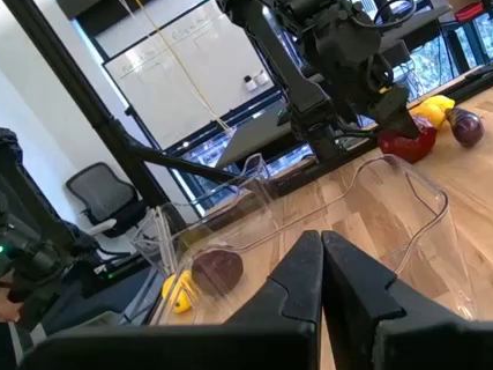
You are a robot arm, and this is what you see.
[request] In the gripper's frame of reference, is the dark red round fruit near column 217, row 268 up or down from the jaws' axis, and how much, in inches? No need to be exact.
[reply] Go 10 inches down.
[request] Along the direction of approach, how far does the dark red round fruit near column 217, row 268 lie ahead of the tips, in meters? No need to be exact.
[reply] Around 0.36 meters forward.
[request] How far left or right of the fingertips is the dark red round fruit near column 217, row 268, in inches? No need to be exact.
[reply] Best guess: 5 inches left.
